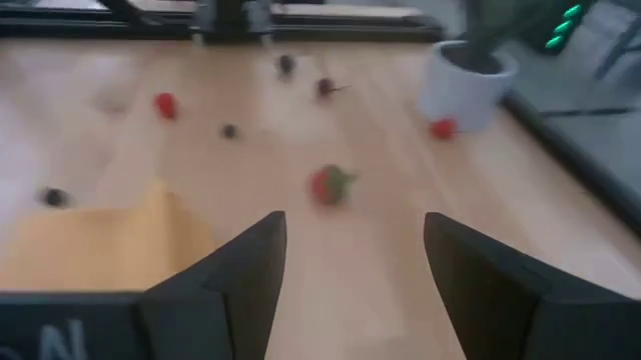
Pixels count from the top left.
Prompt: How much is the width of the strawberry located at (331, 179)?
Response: Maybe 0.04 m.

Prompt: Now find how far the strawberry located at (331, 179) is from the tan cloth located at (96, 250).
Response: They're about 0.18 m apart.

